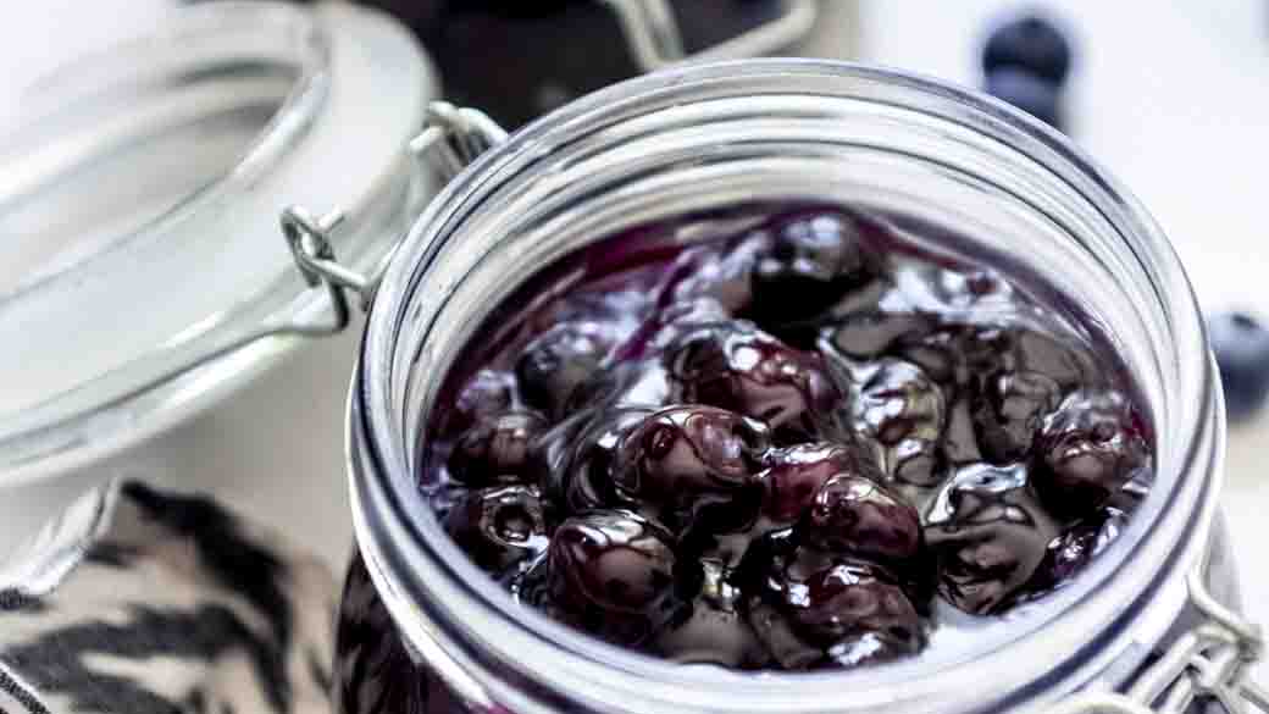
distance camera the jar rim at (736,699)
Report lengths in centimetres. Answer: 50.2
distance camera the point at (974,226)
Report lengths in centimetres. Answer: 58.6
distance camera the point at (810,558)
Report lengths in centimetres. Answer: 52.5
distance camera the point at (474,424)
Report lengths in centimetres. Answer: 56.4
